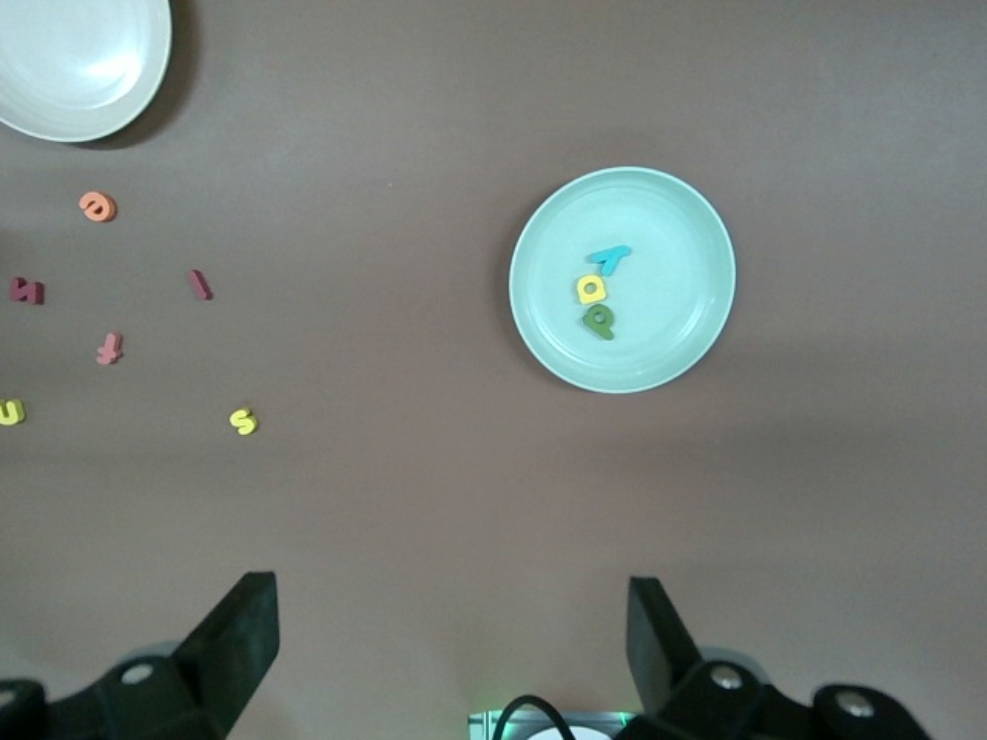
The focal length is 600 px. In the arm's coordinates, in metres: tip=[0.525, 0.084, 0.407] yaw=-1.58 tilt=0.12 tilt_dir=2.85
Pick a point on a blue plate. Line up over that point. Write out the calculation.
Blue plate: pixel (633, 339)
Where the gripper would land: (495, 336)
Error right in the picture ≈ 0.129 m
Error up in the picture ≈ -0.004 m
Picture right, in the arm's axes = (cos(yaw), sin(yaw)) = (cos(-1.58), sin(-1.58)) = (-0.009, -1.000)
Picture up, in the arm's axes = (-sin(yaw), cos(yaw)) = (1.000, -0.009)
Move = error right × picture right + error up × picture up = 0.129 × (-0.009, -1.000) + (-0.004) × (1.000, -0.009) = (-0.005, -0.129) m
Target = tip + move = (0.525, 0.084) + (-0.005, -0.129) = (0.520, -0.045) m
Length of the move = √((-0.005)² + (-0.129)²) = 0.129 m
Lined up to begin with (within 0.02 m)? 0.129 ≥ 0.02, so no
